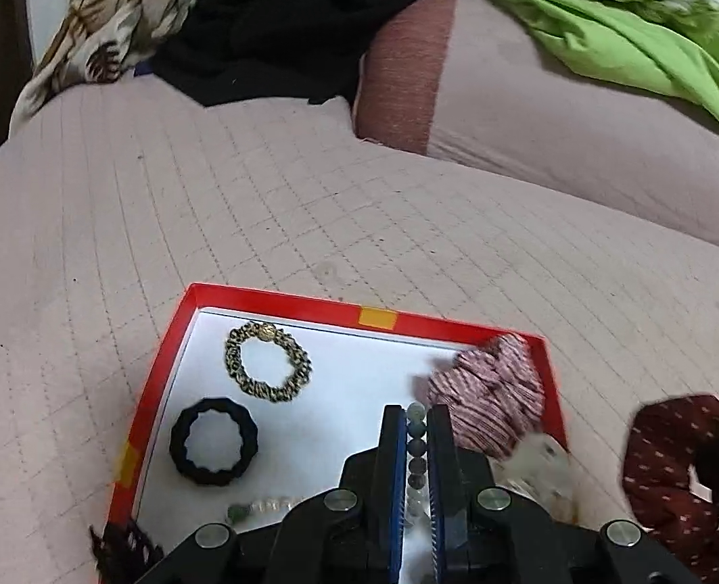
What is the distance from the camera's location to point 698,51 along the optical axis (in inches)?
14.36

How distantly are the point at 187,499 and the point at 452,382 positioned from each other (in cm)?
17.8

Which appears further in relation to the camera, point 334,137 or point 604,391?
point 334,137

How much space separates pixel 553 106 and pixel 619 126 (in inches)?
4.02

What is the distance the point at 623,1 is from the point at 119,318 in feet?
2.289

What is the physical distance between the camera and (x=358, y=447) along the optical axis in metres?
0.242

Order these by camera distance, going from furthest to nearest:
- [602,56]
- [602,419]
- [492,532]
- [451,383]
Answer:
[602,56] → [602,419] → [451,383] → [492,532]

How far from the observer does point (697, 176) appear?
18.02 inches

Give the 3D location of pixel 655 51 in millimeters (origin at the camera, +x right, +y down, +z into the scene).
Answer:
(370, -327, 374)

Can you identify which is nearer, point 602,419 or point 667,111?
point 602,419

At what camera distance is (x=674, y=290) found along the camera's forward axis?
0.396 meters

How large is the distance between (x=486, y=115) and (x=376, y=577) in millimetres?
522

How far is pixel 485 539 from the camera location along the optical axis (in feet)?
0.216

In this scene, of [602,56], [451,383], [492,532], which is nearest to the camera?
[492,532]

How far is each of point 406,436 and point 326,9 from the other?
0.545 m

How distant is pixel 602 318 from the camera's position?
1.149ft

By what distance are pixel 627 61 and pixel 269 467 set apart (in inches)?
22.60

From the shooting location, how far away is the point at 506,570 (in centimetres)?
6.0

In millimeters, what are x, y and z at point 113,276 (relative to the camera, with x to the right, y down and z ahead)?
(-210, -15, 310)

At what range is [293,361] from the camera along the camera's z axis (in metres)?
0.275

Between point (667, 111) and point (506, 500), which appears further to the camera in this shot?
point (667, 111)

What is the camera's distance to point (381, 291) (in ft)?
1.105

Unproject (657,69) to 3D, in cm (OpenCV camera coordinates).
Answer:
(37.7, -30.5, 38.5)
